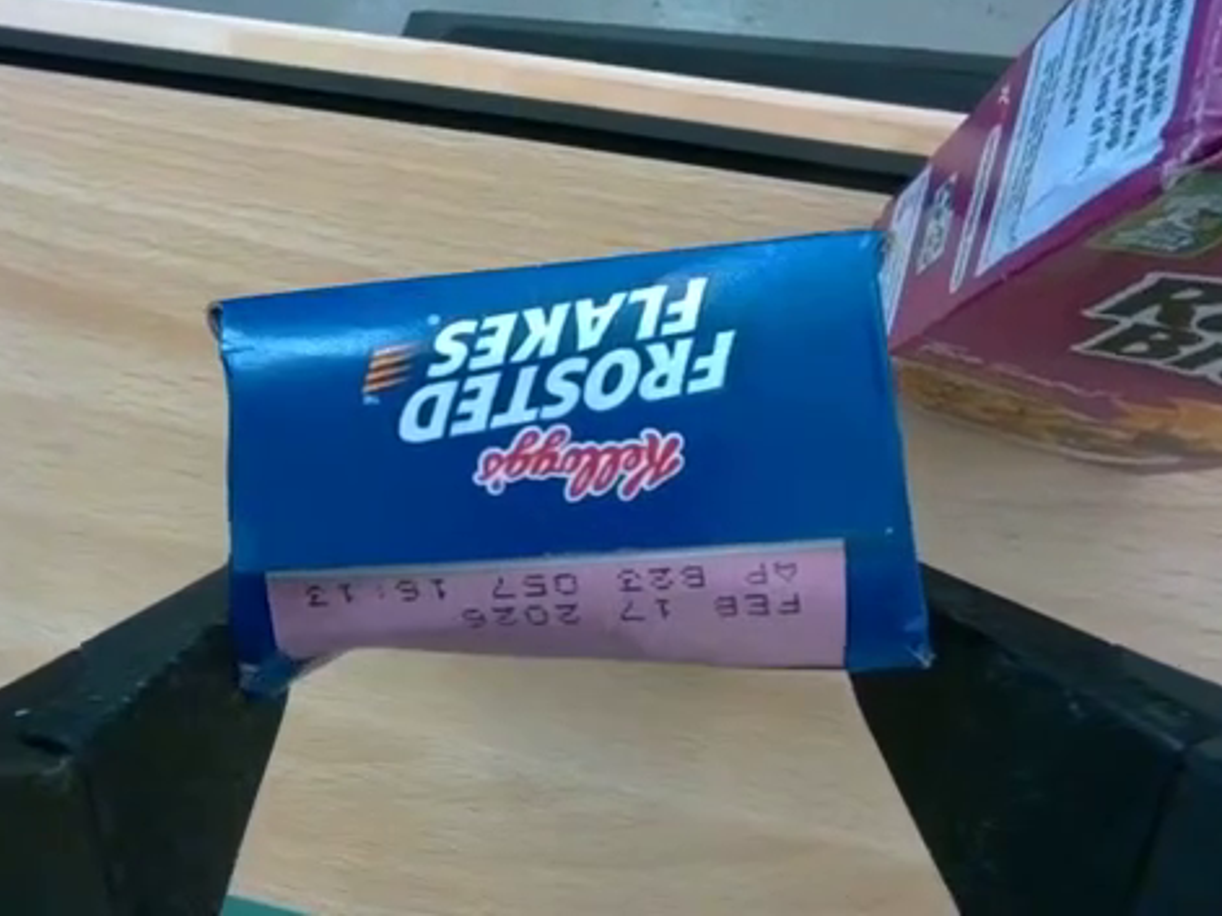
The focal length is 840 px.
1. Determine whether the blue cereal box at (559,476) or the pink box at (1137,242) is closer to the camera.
the blue cereal box
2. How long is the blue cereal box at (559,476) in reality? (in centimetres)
5.8 centimetres
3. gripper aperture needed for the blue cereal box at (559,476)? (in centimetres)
3.4 centimetres
